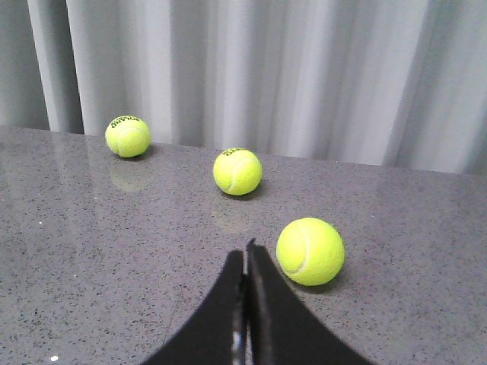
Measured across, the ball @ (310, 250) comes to 0.07 meters.
